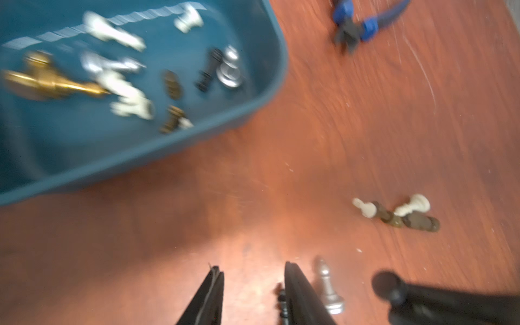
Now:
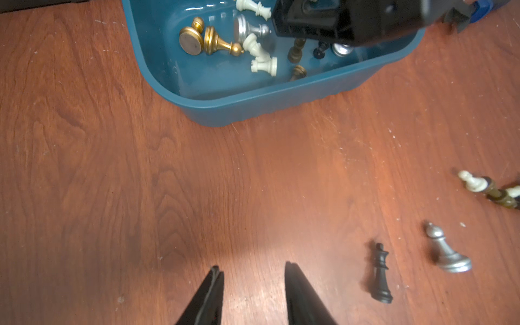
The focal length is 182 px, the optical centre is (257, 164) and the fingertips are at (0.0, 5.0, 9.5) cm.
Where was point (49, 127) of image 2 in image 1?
out of view
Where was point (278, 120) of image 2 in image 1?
[158, 169]
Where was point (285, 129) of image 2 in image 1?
[167, 178]
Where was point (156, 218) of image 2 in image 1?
out of view
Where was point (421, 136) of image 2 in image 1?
[318, 165]
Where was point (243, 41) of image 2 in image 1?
[102, 80]
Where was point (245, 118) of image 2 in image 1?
[115, 175]
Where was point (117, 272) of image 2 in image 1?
out of view
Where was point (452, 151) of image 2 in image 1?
[349, 177]
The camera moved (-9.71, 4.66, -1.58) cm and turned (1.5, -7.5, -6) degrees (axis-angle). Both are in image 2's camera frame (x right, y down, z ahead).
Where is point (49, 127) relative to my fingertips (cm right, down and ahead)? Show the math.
Match in image 1: out of view, so can't triangulate
Estimated depth ≈ 18.5 cm
Right of the camera ≈ -21.2 cm
Down from the camera ≈ -3.6 cm
Offset = (right, down, depth) - fingertips = (-21.2, -3.6, 18.5) - (0.0, 5.0, 9.5) = (-21.2, -8.6, 9.0) cm
If I closed now, would that point be between the fingertips? no
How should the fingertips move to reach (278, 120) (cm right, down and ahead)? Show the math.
Match in image 1: (158, 169)
Lens distortion: small
With the camera's turn undone = (158, 169) rotated by (-1.5, 7.5, 6) degrees = (187, 165)
Shift in x = 187 - 278 = -91 px
Pixels from centre = 187 - 257 = -70 px
Depth = (focal length · move right - pixels from centre · move ahead) / shift = (182 · (-9.71) - (-70) · (-1.58)) / (-91) = (-1767.22 - 110.6) / (-91) = -1877.82 / (-91) = 20.6 cm
Right of the camera ≈ 2.4 cm
Down from the camera ≈ -4.7 cm
Offset = (right, down, depth) - fingertips = (2.4, -4.7, 20.6) - (0.0, 5.0, 9.5) = (2.4, -9.7, 11.1) cm
If I closed now, would that point be between the fingertips? no
